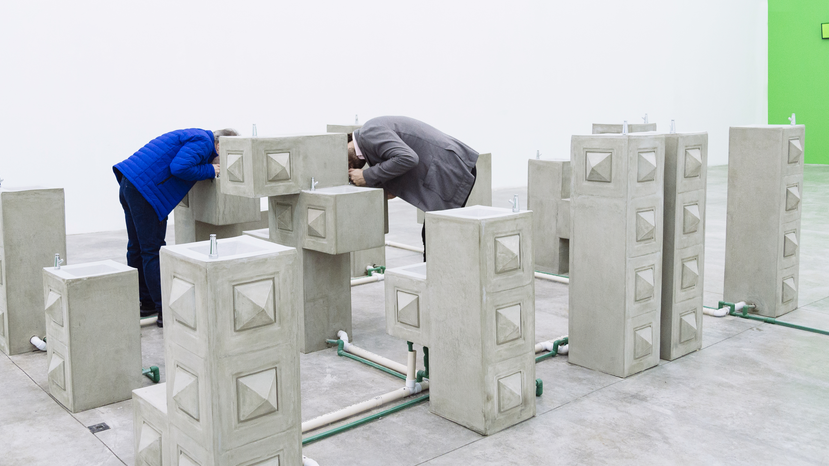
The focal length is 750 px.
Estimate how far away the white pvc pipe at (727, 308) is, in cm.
505.3
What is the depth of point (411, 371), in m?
3.57
